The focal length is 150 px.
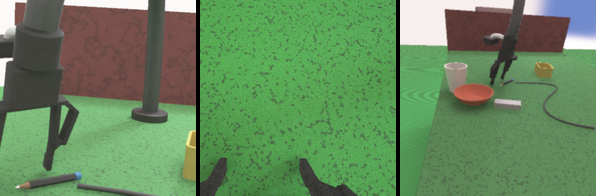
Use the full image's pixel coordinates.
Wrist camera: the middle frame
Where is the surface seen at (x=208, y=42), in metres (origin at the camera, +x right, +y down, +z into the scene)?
(-0.108, -0.068, 0.157)

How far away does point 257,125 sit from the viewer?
15.5 cm

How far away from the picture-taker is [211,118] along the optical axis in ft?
0.465

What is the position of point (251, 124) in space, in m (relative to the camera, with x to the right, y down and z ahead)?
(-0.051, 0.029, 0.153)

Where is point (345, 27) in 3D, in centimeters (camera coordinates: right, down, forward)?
(5.8, -9.3, 21.2)

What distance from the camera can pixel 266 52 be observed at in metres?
0.175

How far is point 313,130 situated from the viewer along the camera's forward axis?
0.171 metres

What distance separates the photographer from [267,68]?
171 millimetres

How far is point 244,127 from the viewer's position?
150 millimetres

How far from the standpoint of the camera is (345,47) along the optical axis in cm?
20.5

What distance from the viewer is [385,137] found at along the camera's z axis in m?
0.193

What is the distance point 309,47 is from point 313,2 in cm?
6.8

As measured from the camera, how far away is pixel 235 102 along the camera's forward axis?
15.2 centimetres
